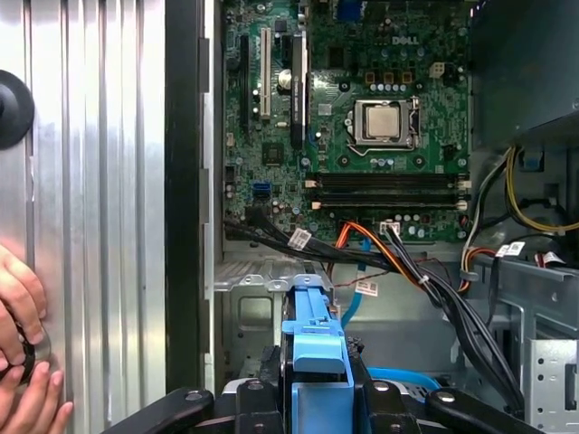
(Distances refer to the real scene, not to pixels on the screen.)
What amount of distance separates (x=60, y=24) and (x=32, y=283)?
0.896ft

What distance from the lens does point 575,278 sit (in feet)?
0.73

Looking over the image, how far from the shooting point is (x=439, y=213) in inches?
14.11

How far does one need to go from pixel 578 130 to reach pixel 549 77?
57mm

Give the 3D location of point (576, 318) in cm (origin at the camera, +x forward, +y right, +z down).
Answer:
(22.1, 18.0, 6.0)

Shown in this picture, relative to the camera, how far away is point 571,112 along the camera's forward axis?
235 mm

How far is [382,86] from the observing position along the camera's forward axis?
1.158 ft

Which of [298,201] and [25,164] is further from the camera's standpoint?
[25,164]

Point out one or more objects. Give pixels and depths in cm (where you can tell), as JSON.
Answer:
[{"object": "metal cage", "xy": [257, 271]}, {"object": "blue bracket", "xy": [315, 339], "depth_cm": 13.1}]

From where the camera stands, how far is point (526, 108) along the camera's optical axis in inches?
11.07

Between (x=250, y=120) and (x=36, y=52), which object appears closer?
(x=250, y=120)

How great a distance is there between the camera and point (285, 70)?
1.146ft

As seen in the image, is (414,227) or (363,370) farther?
(414,227)

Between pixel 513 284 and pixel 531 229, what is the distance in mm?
70

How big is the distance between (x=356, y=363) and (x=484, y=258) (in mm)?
235

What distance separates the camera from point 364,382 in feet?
0.40

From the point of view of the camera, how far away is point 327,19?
35.6 centimetres

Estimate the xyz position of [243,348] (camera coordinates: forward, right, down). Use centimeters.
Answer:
(37.2, -4.6, 13.2)
